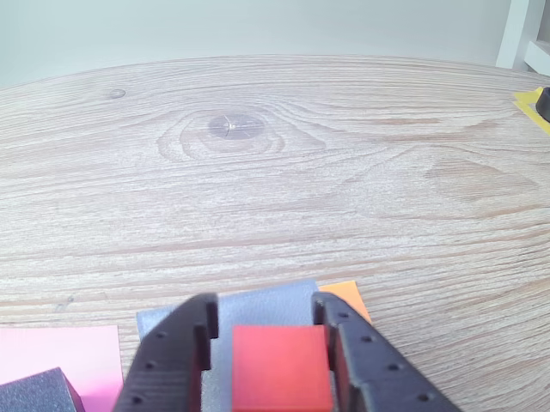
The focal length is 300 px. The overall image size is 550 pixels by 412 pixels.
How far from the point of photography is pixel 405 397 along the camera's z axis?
7.5 centimetres

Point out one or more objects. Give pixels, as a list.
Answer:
- grey block (270, 305)
- red cube (281, 367)

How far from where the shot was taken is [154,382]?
3.11 inches

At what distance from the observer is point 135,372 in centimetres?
8.3
